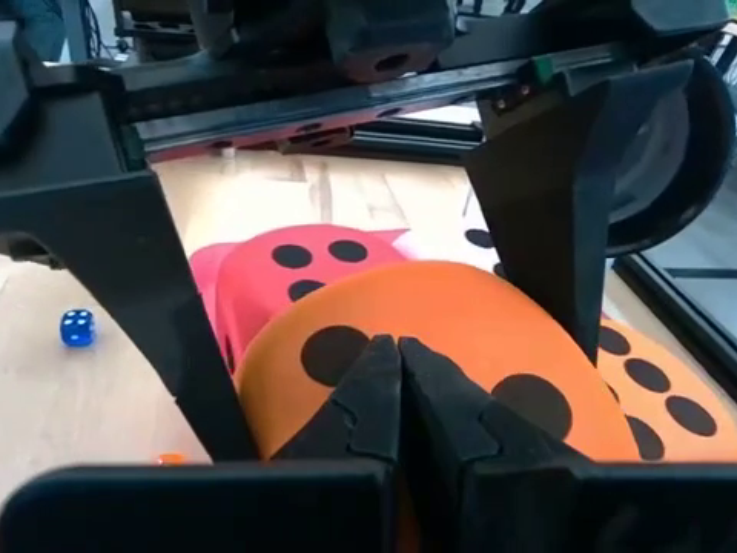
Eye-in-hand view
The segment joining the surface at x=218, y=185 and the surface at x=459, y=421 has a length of 37.6 cm.
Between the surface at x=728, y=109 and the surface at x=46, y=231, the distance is 28.9 cm.
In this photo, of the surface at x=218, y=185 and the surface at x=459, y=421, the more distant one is the surface at x=218, y=185.
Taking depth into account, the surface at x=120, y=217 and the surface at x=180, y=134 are 2.4 cm apart.
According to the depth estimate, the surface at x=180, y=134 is 10.0 cm from the camera.
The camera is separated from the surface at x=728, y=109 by 24.4 cm.
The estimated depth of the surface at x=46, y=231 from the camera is 8.2 cm.
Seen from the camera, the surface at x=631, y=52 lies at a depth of 11.8 cm.
